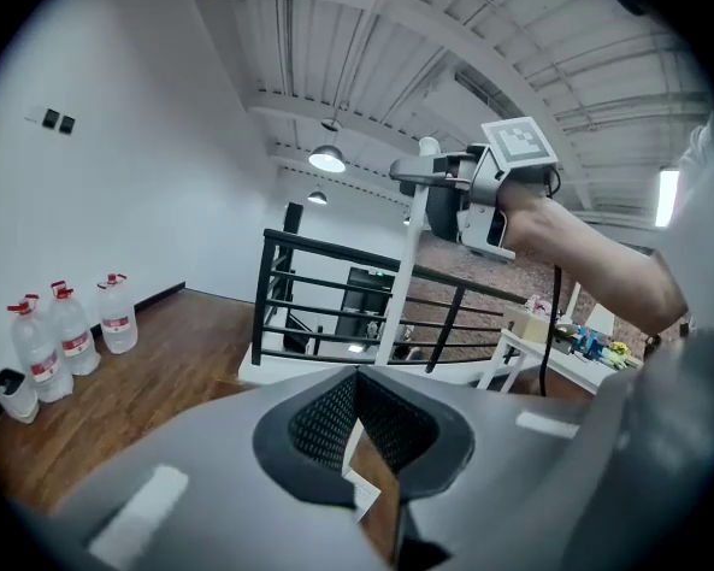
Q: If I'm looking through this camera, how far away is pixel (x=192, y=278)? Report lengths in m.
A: 2.00 meters.
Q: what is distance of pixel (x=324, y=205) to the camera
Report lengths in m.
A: 5.73 meters.
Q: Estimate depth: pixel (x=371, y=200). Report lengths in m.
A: 6.08 meters.
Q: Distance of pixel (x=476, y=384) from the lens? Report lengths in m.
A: 1.64 meters.
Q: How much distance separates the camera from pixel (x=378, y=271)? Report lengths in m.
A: 7.07 meters.
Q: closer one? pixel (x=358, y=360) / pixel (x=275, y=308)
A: Pixel (x=358, y=360).
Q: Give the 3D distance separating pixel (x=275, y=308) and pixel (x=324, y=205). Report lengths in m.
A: 4.85 meters.
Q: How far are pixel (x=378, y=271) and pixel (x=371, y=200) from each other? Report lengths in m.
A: 2.68 meters.
